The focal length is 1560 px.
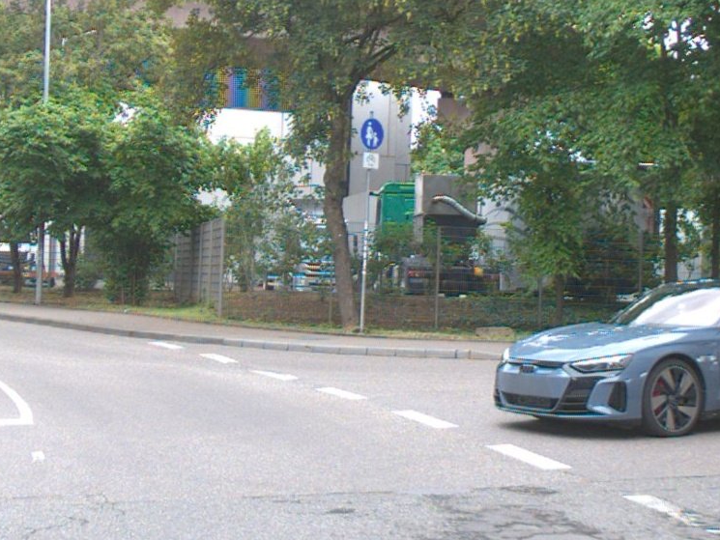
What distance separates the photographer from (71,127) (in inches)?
1530

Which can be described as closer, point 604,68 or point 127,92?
point 604,68

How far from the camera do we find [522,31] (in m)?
28.9

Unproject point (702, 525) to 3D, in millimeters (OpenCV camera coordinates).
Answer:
(2064, 1471, 9419)

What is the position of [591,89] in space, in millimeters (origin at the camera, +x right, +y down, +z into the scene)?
(4494, -3348, 30316)

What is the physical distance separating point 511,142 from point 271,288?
7.82m

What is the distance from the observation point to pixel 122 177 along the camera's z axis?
38.9 metres

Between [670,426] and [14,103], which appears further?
[14,103]

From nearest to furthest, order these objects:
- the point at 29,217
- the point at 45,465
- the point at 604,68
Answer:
the point at 45,465, the point at 604,68, the point at 29,217

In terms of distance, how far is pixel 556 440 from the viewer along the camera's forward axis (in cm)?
1404

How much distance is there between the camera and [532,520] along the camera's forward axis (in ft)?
31.3

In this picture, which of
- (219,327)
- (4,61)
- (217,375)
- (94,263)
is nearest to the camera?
(217,375)

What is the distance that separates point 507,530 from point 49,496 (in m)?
3.49

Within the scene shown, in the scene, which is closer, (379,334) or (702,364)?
(702,364)

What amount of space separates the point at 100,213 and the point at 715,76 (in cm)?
1700

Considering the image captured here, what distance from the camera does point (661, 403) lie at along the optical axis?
1431 centimetres

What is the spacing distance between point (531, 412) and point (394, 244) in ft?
69.8

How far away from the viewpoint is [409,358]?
82.6ft

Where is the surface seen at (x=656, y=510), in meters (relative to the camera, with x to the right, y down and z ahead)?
(1.89, 1.46, 9.96)

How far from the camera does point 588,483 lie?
11278 millimetres

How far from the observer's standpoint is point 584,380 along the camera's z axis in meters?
14.4

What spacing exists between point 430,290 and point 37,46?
16.7m

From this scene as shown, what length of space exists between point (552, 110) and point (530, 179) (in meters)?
1.98
